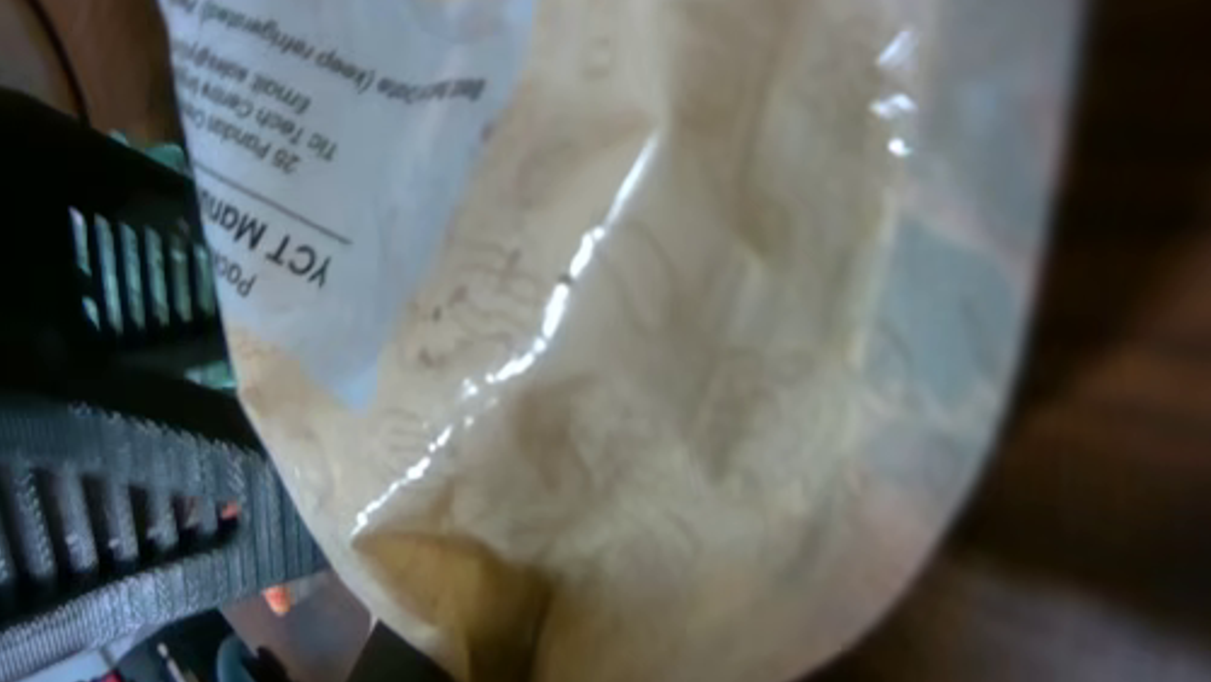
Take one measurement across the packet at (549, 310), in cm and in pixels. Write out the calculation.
Physical size ≈ 10.0 cm
Edges: (223, 310), (1026, 310)
Size in pixels = 1026 - 223 = 803 px
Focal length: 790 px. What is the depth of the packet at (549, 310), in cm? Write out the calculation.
Distance = focal length * physical size / size in pixels = 790 * 10.0 / 803 = 9.8 cm
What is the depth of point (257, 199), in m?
0.113
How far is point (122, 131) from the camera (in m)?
0.263
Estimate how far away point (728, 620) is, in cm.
9.5
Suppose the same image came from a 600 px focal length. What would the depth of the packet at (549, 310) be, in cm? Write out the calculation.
Distance = focal length * physical size / size in pixels = 600 * 10.0 / 803 = 7.5 cm
